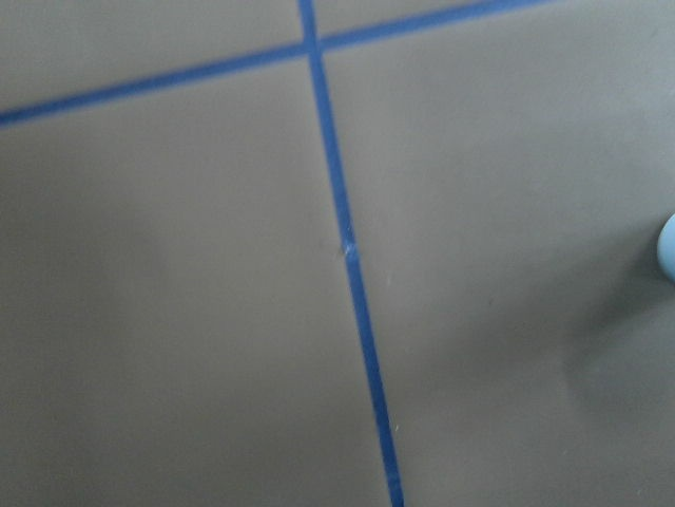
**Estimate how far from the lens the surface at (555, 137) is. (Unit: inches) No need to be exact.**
That's 13 in.

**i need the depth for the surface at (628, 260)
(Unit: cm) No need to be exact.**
The surface at (628, 260) sits about 33 cm away.

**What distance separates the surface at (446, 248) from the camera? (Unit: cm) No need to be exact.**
Around 33 cm.

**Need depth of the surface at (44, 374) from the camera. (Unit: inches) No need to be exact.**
Approximately 14 in.

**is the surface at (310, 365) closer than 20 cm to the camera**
no

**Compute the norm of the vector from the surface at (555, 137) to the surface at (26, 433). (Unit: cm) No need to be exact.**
I get 43 cm.

